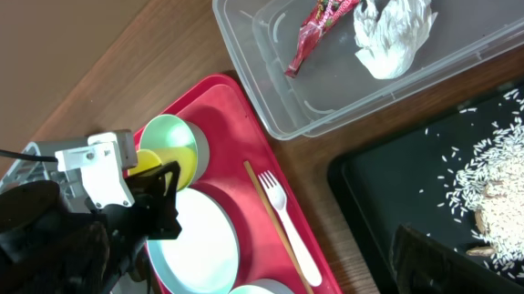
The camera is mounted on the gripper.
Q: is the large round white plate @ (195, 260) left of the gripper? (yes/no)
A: Yes
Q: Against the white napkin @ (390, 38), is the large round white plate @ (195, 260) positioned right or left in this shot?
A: Left
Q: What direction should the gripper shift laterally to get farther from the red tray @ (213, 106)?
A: Right
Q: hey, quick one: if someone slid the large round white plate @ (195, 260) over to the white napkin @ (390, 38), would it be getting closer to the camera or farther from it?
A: Closer
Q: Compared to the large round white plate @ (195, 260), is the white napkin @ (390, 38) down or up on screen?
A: Up
